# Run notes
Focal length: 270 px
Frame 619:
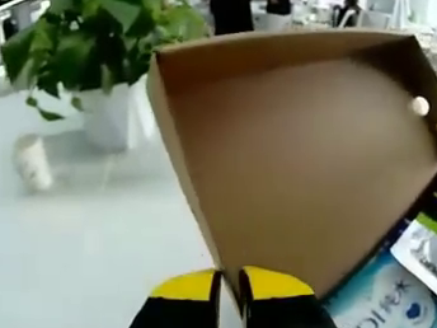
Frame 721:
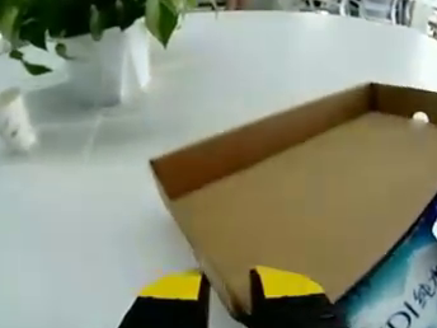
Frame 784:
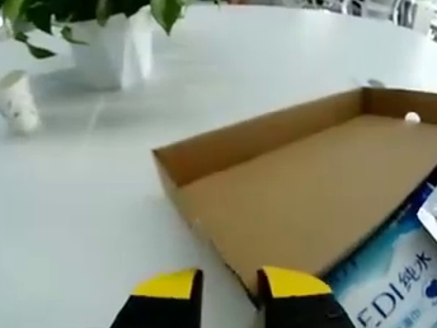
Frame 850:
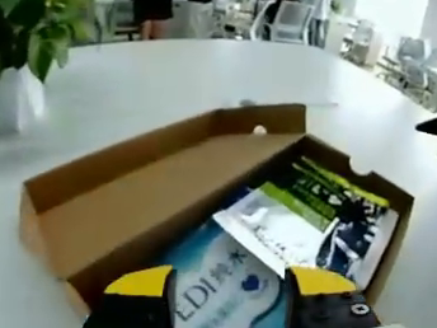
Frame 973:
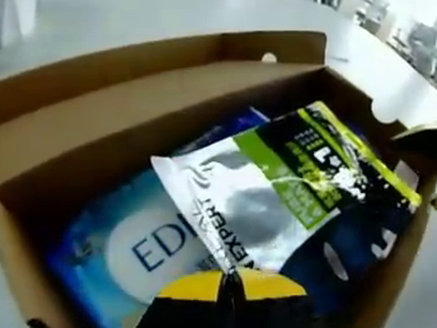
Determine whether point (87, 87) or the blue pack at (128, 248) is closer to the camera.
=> The blue pack at (128, 248).
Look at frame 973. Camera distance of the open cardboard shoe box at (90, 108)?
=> Approx. 0.179m.
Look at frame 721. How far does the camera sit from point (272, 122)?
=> Approx. 0.242m.
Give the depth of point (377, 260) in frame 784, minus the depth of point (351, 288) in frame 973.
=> 0.031m.
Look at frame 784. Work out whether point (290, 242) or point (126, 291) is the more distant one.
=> Point (126, 291).
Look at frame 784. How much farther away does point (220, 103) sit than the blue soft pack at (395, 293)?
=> Approx. 0.239m.
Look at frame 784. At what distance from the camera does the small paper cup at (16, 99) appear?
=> Approx. 0.295m.
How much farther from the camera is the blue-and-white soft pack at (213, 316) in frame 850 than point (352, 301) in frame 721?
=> 0.034m.
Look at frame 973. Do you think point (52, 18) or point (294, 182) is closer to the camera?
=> Point (294, 182).
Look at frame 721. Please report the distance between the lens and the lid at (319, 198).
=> Approx. 0.182m.
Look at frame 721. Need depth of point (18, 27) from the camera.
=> Approx. 0.248m.
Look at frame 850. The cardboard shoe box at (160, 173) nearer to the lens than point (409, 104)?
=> Yes.
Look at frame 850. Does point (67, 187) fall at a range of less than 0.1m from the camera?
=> No.
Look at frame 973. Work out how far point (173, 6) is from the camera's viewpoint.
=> Approx. 0.525m.
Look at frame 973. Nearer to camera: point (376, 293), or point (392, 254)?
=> Point (376, 293).
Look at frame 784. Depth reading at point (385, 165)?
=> Approx. 0.194m.
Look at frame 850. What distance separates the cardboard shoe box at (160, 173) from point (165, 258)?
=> Approx. 0.114m.
